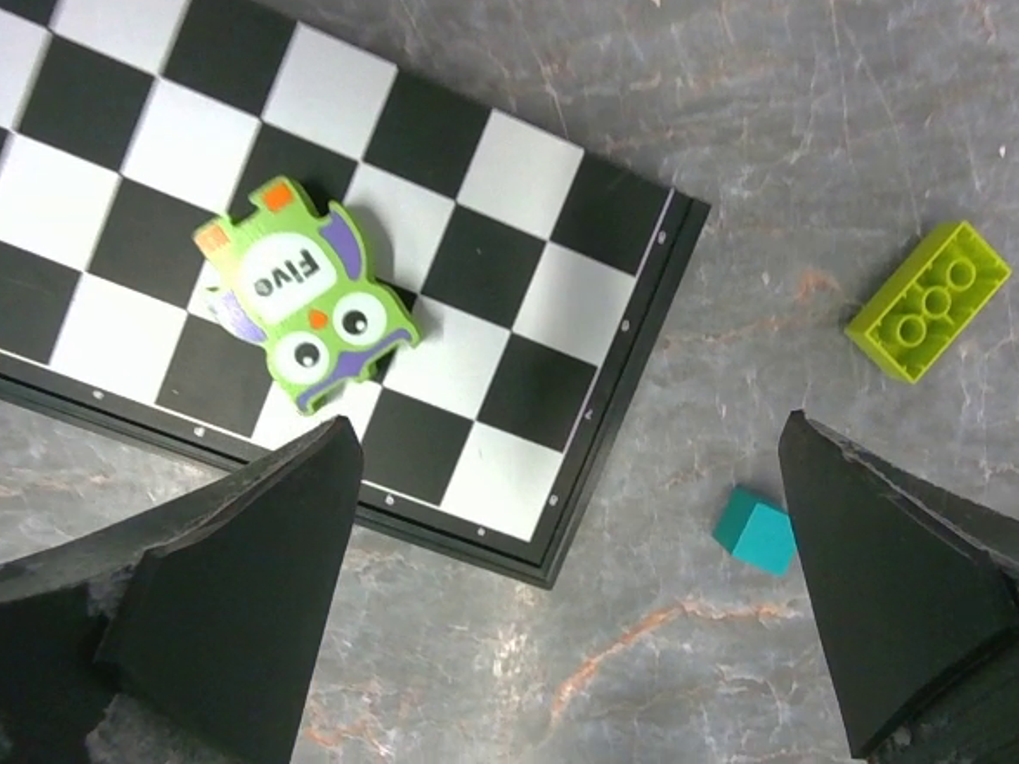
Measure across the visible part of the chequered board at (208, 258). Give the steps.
Actual span ≈ 15.2 cm
Edge pixels: (146, 436), (293, 21)
Span in pixels = √((293 - 146)² + (436 - 21)²) = 440 px
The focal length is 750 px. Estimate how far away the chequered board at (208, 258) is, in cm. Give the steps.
Depth = focal length × actual span / span in pixels = 750 × 15.2 / 440 = 25.9 cm
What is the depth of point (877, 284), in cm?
33.0
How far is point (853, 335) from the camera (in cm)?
32.0
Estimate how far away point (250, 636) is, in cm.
10.0
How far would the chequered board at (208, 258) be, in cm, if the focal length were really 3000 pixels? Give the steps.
Depth = focal length × actual span / span in pixels = 3000 × 15.2 / 440 = 103.6 cm
